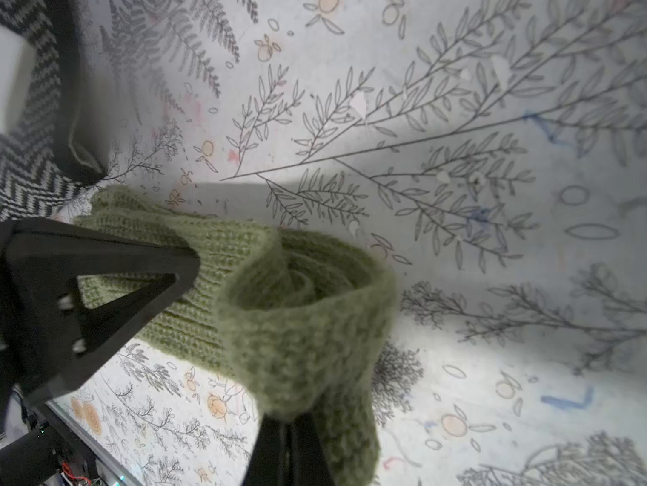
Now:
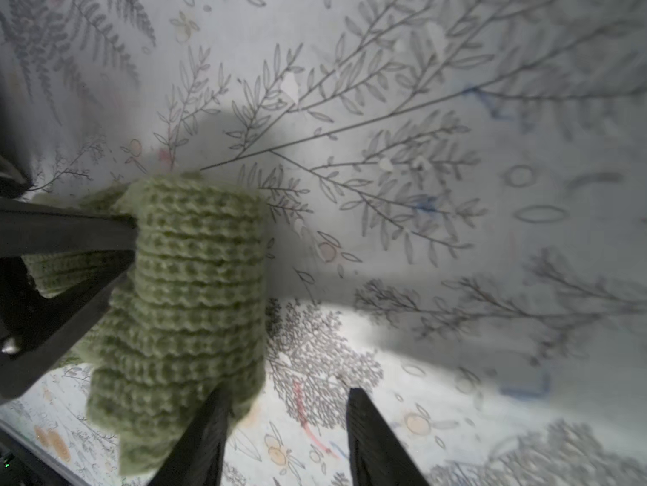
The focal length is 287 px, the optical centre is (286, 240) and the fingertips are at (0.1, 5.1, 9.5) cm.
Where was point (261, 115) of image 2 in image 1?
[328, 127]
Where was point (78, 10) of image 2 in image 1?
[172, 29]
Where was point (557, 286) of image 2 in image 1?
[605, 300]
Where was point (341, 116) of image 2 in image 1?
[404, 132]
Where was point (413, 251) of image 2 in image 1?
[463, 258]
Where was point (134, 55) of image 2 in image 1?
[217, 68]
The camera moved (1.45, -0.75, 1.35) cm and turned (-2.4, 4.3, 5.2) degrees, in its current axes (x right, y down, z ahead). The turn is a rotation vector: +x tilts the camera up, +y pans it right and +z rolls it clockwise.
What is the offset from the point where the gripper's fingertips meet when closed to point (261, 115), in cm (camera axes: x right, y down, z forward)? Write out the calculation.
In image 1: (328, 127)
Lens distortion: small
Corrected for the turn = (328, 127) rotated by (2.4, -4.3, -5.2) degrees = (296, 111)
Shift in x = 296 - 261 = 35 px
Pixels from centre = 296 - 286 = 10 px
Depth = (focal length * move right - pixels from centre * move ahead) / shift = (287 * 1.45 - 10 * 1.35) / 35 = (416.15 - 13.5) / 35 = 402.65 / 35 = 11.5 cm
Right of the camera ≈ -1.0 cm
Down from the camera ≈ -4.7 cm
From the fingertips = (right, down, depth) - fingertips = (-1.0, -4.7, 11.5) - (0.1, 5.1, 9.5) = (-1.1, -9.8, 2.0) cm
Between the fingers? no
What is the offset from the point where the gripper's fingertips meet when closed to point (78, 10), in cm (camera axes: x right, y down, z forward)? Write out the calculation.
In image 1: (172, 29)
Lens distortion: small, but non-square pixels can throw off triangulation
Estimated depth ≈ 13.8 cm
Right of the camera ≈ -10.1 cm
Down from the camera ≈ -10.3 cm
From the fingertips = (right, down, depth) - fingertips = (-10.1, -10.3, 13.8) - (0.1, 5.1, 9.5) = (-10.2, -15.4, 4.3) cm
Between the fingers? no
